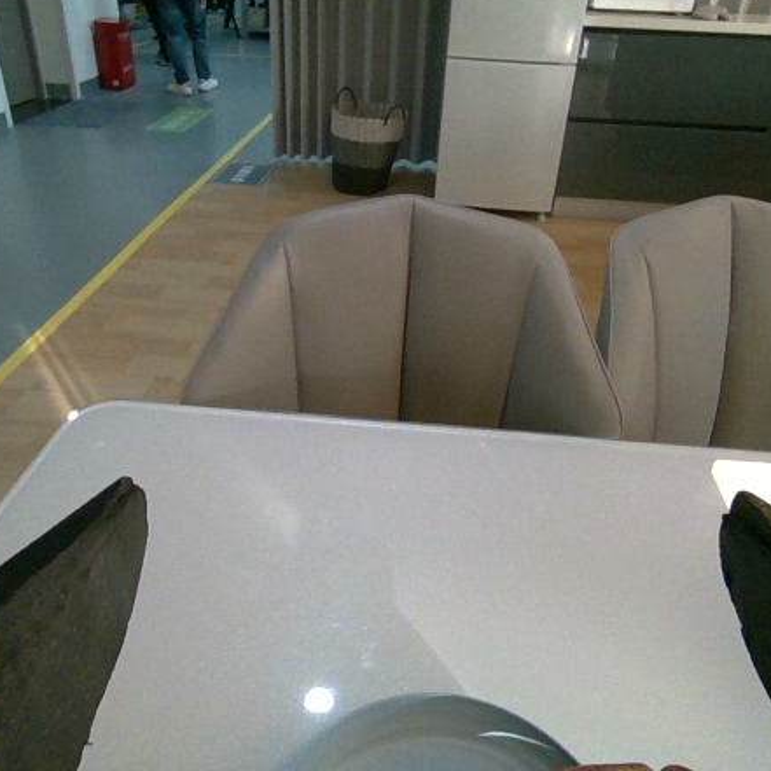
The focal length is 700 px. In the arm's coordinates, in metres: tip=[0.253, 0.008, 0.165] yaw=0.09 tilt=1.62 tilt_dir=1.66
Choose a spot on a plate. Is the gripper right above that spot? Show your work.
Plate: pixel (420, 742)
Where the gripper would land: below the image
Gap right in the image ≈ 0.037 m
Gap up in the image ≈ 0.194 m
Image right, in the arm's axes = (cos(yaw), sin(yaw)) = (cos(0.09), sin(0.09)) = (0.996, 0.090)
Image up, in the arm's axes = (-sin(yaw), cos(yaw)) = (-0.090, 0.996)
Move = gap right · image right + gap up · image up = 0.037 · (0.996, 0.090) + 0.194 · (-0.090, 0.996) = (0.019, 0.197) m
New position = tip + move = (0.253, 0.008) + (0.019, 0.197) = (0.272, 0.205) m
Distance to move = √(0.019² + 0.197²) = 0.198 m
Lined up (within 0.02 m)? 0.198 ≥ 0.02, so no
